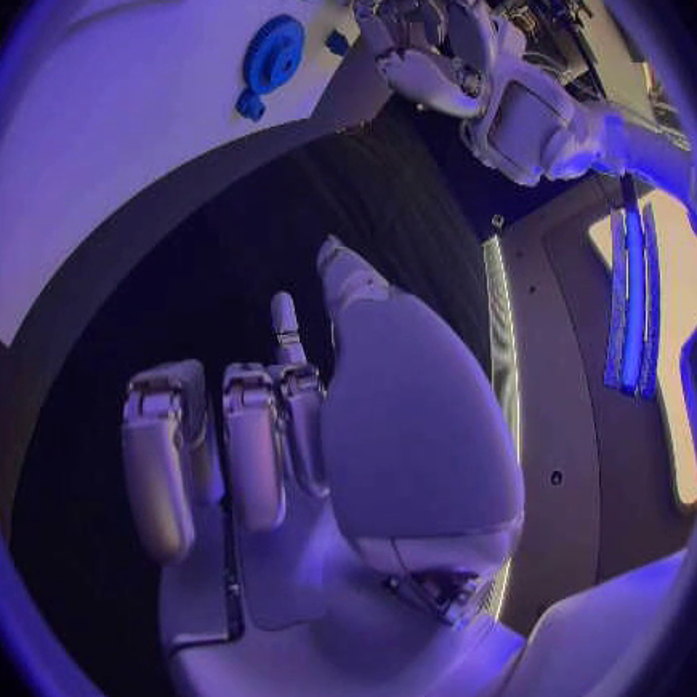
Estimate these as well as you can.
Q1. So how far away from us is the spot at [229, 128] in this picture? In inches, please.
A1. approx. 5.4 inches

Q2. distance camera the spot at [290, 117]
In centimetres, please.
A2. approx. 20.8 centimetres

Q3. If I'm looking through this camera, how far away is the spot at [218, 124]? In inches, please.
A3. approx. 4.8 inches

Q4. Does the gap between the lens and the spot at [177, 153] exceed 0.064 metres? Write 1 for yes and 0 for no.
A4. 1

